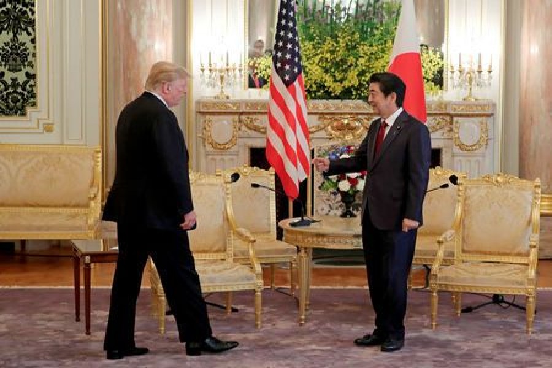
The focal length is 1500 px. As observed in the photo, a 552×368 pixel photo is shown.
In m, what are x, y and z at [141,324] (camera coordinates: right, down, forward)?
(-0.88, 0.93, 9.92)

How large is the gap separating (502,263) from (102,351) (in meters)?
3.09

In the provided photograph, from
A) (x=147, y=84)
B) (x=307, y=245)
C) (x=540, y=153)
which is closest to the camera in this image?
(x=147, y=84)

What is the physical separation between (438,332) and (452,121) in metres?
5.89

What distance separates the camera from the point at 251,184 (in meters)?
11.5

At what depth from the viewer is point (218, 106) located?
604 inches

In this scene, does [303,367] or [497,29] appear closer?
[303,367]

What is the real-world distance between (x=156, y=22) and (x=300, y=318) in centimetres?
609

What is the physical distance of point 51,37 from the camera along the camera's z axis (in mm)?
15083

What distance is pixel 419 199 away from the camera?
8710 mm

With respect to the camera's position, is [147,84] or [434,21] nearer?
[147,84]

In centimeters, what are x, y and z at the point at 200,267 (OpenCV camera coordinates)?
(-49, 54, 976)

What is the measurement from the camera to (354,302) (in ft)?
37.1

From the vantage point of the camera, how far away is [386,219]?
347 inches

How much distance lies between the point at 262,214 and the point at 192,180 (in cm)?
136

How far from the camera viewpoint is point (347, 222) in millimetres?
10671

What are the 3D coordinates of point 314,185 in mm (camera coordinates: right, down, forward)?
(389, 16, 15280)

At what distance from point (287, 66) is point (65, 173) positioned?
3101mm

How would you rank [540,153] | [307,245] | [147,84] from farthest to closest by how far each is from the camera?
[540,153] > [307,245] > [147,84]

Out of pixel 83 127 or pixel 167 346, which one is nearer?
pixel 167 346

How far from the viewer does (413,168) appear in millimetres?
8743

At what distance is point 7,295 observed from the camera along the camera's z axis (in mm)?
11643

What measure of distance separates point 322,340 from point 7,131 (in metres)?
6.68
